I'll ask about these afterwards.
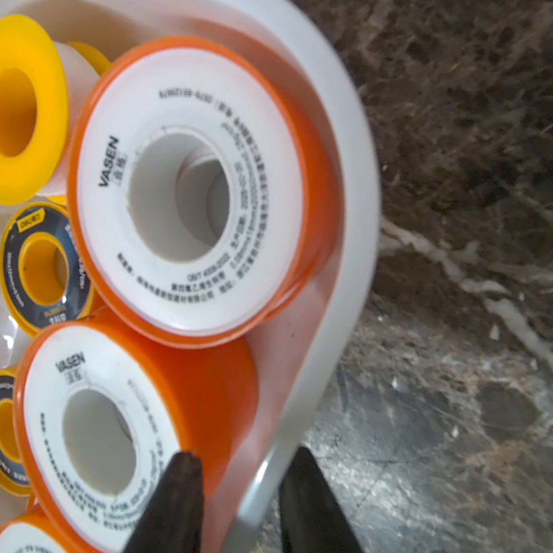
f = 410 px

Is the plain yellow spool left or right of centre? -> Left
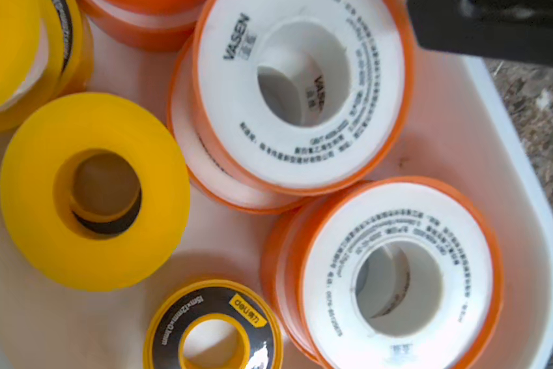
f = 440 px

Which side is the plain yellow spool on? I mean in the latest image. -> Left
